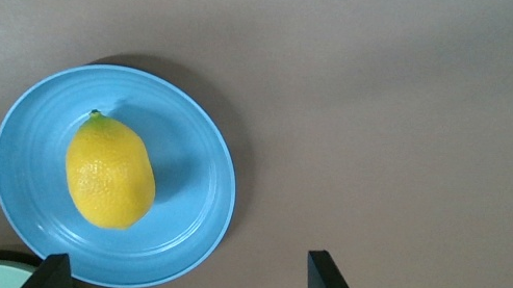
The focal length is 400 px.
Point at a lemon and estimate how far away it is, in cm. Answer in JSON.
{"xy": [108, 168], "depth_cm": 27.9}
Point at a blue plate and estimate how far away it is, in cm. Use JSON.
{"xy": [185, 224], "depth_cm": 34.4}
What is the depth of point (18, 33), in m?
0.318
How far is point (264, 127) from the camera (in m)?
0.327
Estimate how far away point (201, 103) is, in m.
0.325
